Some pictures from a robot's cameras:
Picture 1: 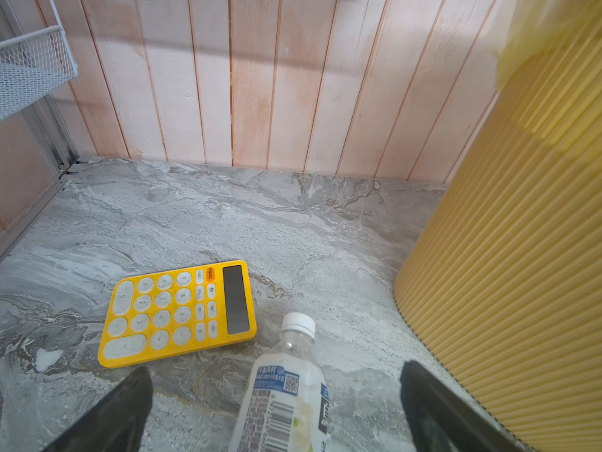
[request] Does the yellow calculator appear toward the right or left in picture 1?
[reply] Left.
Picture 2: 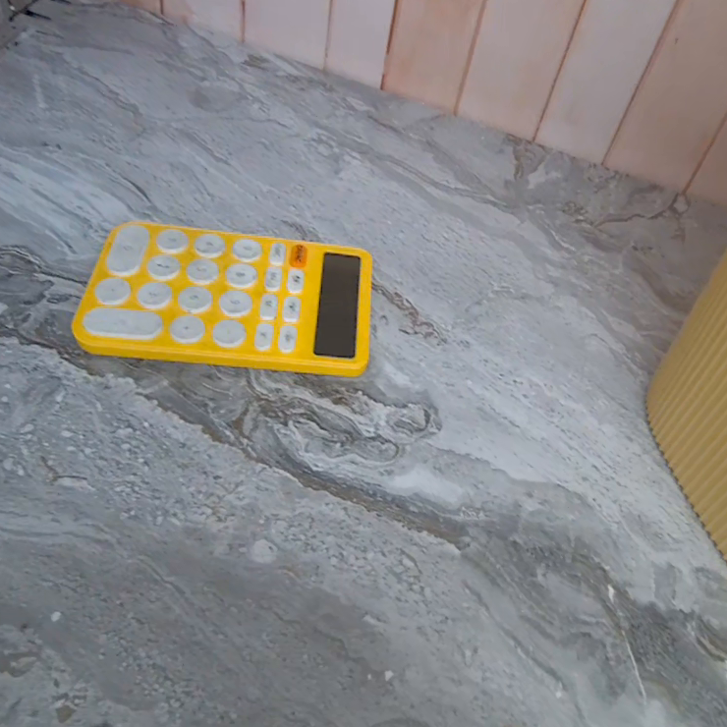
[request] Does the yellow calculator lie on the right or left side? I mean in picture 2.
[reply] Left.
